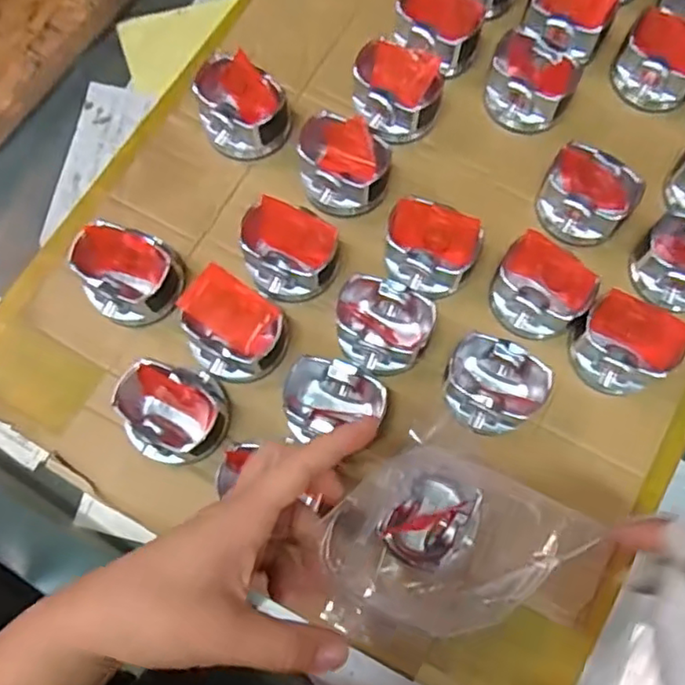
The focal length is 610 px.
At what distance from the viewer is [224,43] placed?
565 millimetres

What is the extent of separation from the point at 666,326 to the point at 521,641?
243mm

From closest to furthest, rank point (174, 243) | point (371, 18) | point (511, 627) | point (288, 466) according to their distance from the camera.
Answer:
1. point (288, 466)
2. point (511, 627)
3. point (174, 243)
4. point (371, 18)

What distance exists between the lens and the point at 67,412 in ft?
1.516

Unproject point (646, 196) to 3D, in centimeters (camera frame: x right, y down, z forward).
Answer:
(25.4, -11.8, 52.3)

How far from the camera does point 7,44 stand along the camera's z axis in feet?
4.577

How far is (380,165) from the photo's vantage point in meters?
0.480

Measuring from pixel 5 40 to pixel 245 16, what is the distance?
3.537ft

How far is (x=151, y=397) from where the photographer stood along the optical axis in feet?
1.463

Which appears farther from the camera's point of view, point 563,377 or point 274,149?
point 274,149

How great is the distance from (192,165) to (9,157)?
19.4 cm

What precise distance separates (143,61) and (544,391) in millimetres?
497

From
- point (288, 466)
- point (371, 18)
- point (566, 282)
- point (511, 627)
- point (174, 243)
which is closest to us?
point (288, 466)

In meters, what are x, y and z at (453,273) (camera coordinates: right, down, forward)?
(0.082, -0.047, 0.455)

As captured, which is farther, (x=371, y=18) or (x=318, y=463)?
(x=371, y=18)

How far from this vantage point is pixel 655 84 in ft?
1.723

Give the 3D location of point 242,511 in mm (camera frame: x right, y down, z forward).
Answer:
(-45, 78, 273)

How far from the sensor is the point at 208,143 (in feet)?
1.738

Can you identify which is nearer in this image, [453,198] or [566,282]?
[566,282]

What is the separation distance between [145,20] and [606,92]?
0.439 meters

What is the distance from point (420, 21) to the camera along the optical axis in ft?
1.750

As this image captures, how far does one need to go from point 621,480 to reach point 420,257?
0.739 feet

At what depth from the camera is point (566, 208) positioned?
48.3cm
